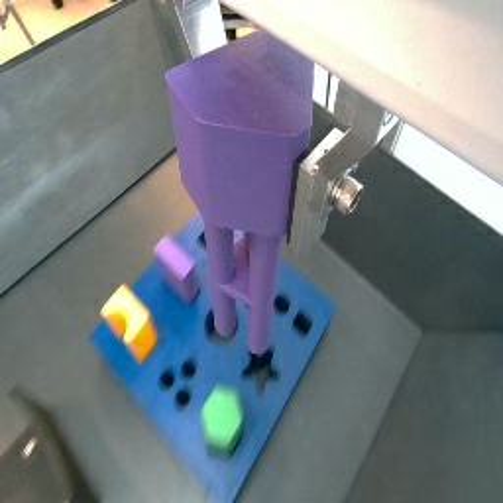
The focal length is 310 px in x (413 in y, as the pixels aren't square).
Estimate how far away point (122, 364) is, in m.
0.371
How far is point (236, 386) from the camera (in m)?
0.362
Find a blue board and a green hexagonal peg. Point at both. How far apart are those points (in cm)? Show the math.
Blue board: at (303, 313), depth ≈ 40.5 cm
Green hexagonal peg: at (223, 417), depth ≈ 29.9 cm
Difference across the image ≈ 11.6 cm
Depth difference = 40.5 − 29.9 = 10.6 cm
Total distance = √(difference across the image² + depth difference²) = √(11.6² + 10.6²) = 15.7 cm
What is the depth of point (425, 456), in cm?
33.3
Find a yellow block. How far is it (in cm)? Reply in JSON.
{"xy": [124, 313], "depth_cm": 34.6}
